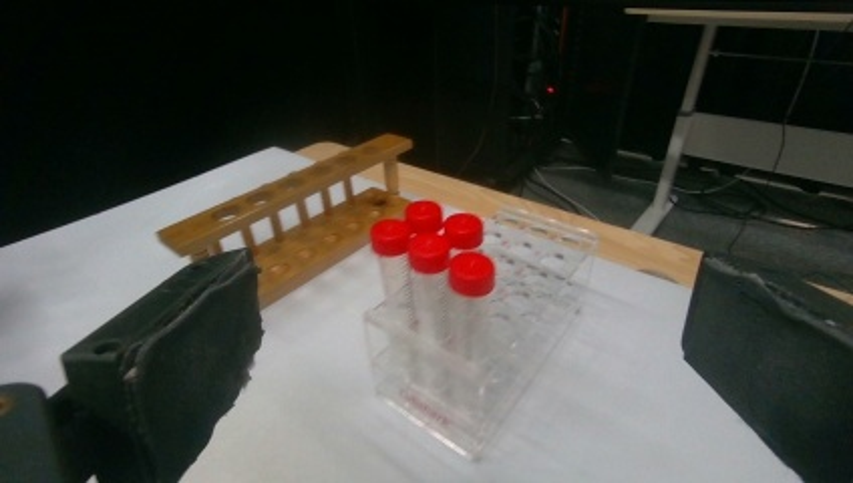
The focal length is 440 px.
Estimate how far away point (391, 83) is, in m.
1.69
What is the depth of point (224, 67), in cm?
121.3
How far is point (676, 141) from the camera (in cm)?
147.8
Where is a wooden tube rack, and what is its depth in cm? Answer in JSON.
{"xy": [306, 246], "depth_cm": 41.2}
